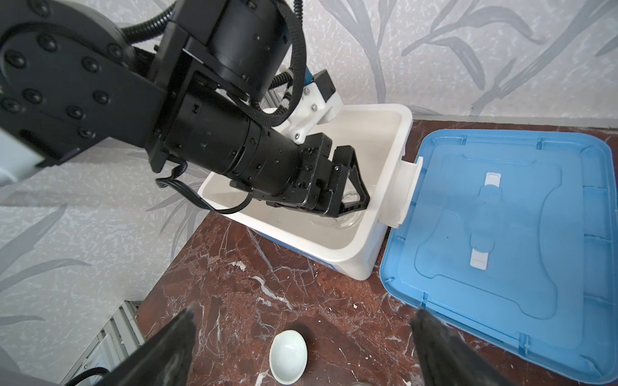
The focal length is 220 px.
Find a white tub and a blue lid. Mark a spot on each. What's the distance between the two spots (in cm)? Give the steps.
White tub: pixel (334, 261), depth ≈ 23.3 cm
Blue lid: pixel (501, 217), depth ≈ 33.4 cm
Gap across the image ≈ 27.5 cm
Depth gap = 33.4 - 23.3 = 10.1 cm
Distance = sqrt(gap across the image^2 + depth gap^2) = sqrt(27.5^2 + 10.1^2) = 29.3 cm
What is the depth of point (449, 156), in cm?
42.2
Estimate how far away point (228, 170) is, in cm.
17.8
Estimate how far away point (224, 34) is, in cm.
13.6
